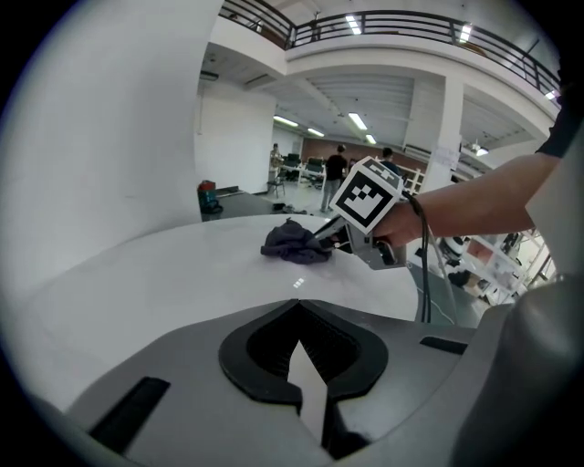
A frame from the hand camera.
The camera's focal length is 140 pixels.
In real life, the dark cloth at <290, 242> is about 12.4 cm long.
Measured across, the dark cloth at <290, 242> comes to 7.0 cm.
